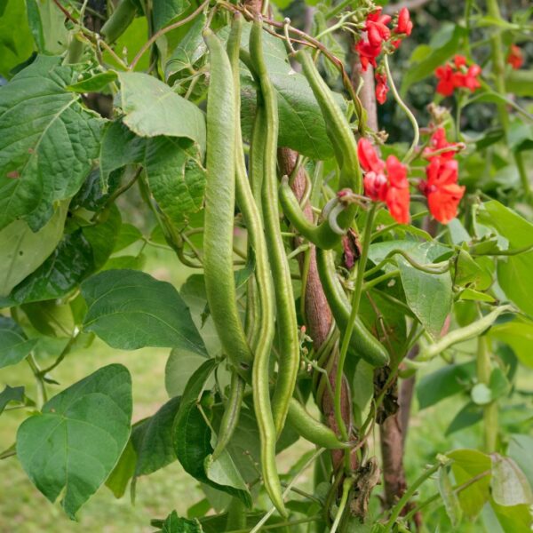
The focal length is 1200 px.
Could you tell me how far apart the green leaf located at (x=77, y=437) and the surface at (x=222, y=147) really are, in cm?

18.3

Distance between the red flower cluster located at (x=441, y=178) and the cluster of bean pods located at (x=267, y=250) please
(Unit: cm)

10.9

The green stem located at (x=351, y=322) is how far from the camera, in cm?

66.9

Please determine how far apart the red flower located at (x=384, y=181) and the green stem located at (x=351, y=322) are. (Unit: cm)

10.0

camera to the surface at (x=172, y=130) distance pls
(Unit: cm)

63.7

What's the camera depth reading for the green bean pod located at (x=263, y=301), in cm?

66.3

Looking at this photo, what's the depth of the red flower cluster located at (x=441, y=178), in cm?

63.0

